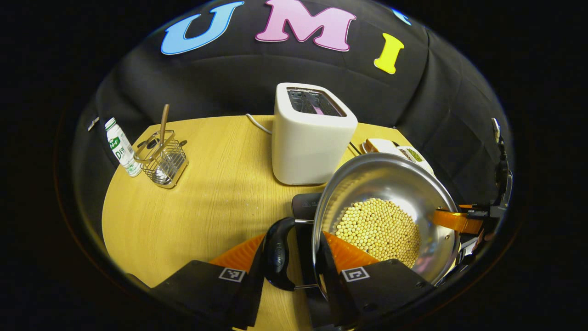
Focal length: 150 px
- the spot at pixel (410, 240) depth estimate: 16 cm
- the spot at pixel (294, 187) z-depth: 29 cm
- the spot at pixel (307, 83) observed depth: 50 cm
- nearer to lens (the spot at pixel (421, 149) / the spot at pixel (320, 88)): the spot at pixel (320, 88)
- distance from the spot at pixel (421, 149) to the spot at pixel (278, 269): 101 cm
